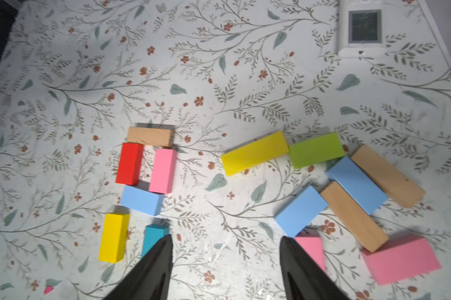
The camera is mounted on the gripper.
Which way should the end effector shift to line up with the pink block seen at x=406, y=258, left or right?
Right

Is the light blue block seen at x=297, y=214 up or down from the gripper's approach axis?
Down

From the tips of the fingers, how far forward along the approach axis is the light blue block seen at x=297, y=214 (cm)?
Around 9.0 cm

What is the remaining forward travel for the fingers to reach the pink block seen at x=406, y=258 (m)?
Around 0.052 m

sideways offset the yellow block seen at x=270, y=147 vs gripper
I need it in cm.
5.4 cm to the right

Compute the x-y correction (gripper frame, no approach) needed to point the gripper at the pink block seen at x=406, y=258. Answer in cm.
18.6 cm to the right, then 8.8 cm down

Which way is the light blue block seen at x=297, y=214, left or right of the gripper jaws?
Right

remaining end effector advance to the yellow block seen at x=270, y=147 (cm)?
Around 14.4 cm

